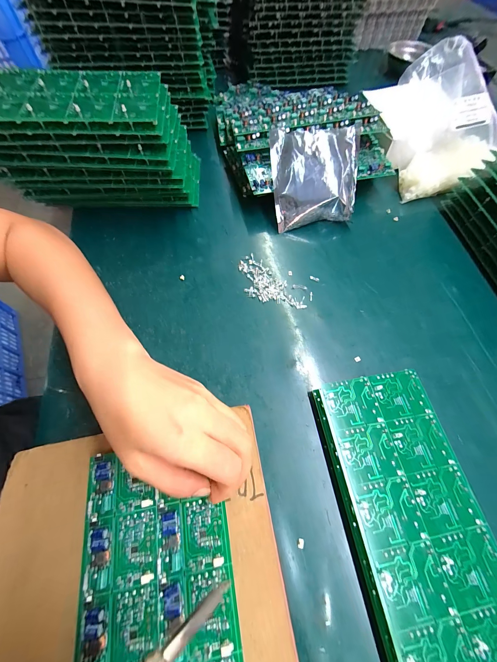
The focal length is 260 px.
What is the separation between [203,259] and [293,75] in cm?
54.3

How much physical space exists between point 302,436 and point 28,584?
242 mm

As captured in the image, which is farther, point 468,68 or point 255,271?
point 468,68

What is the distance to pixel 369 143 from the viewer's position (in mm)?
417

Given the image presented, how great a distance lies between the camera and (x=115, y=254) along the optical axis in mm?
356

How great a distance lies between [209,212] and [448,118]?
1.325ft

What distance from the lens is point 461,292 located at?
36.1cm

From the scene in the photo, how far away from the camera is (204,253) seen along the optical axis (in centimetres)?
36.2

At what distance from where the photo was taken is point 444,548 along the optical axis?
8.12 inches

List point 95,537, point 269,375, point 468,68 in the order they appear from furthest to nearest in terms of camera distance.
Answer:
point 468,68 → point 269,375 → point 95,537

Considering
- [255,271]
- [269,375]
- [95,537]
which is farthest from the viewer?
[255,271]

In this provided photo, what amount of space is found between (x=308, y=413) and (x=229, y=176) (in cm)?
39.8

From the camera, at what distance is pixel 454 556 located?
205 millimetres

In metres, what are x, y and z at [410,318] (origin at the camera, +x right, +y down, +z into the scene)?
(0.209, -0.016, 0.337)

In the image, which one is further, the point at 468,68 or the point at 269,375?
the point at 468,68

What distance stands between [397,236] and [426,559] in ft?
1.286

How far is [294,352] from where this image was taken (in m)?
0.297

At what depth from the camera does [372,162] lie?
0.408 metres

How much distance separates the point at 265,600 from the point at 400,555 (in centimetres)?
10.9

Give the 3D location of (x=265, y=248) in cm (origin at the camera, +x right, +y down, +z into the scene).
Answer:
(2.3, -11.6, 36.6)

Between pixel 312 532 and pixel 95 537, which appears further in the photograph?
pixel 312 532

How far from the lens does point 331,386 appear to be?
0.261 m

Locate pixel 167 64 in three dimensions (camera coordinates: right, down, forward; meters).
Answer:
(-0.126, -0.416, 0.407)
